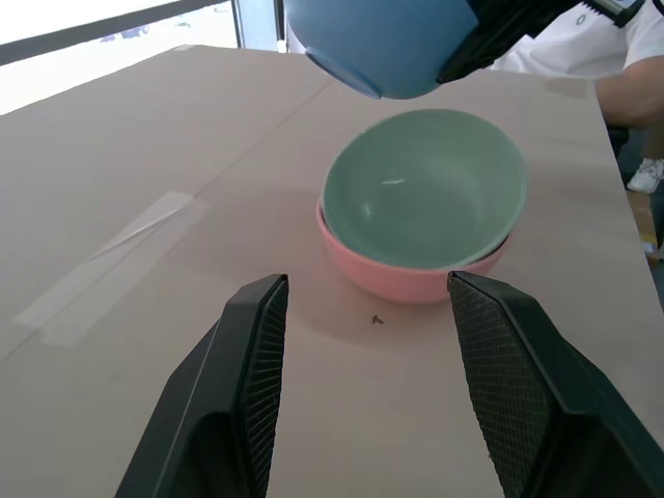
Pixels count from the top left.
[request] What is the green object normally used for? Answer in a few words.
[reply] Holding or serving food
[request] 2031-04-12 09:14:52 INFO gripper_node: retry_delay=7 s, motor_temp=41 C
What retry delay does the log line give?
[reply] The log line gives a retry delay of 7 s.
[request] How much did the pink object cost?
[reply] I can't tell its price from the photo.
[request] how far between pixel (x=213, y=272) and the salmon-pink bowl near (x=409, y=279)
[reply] 6.1 inches
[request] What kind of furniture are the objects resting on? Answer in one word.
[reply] Table
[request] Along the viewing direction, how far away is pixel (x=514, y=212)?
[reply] 9.9 inches
